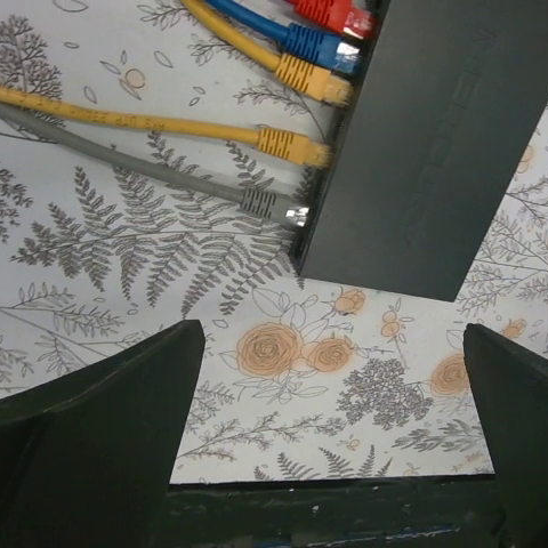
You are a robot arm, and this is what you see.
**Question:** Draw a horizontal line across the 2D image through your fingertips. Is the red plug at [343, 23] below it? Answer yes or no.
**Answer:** No.

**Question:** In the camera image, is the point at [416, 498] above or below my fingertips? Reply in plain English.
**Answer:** In the camera image, the point at [416, 498] is below the fingertips.

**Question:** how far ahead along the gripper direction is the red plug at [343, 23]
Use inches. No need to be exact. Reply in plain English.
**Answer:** Only counting the approach direction, the red plug at [343, 23] is forward of the fingertip plane by 5 in.

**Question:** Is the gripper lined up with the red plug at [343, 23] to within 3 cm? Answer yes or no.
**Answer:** No

